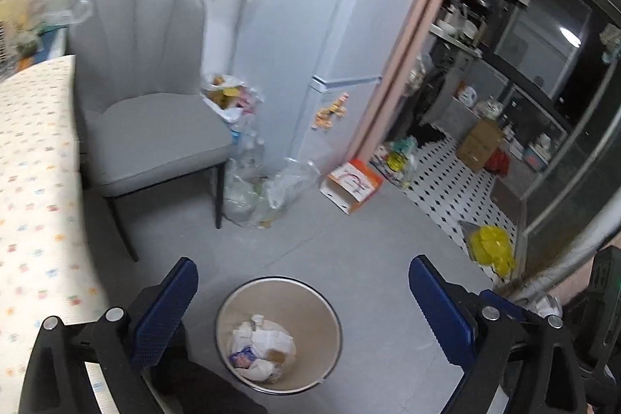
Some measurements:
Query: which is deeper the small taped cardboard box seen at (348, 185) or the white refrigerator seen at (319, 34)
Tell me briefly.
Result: The small taped cardboard box, by depth.
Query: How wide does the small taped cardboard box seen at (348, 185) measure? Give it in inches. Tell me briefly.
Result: The small taped cardboard box seen at (348, 185): about 8.6 in.
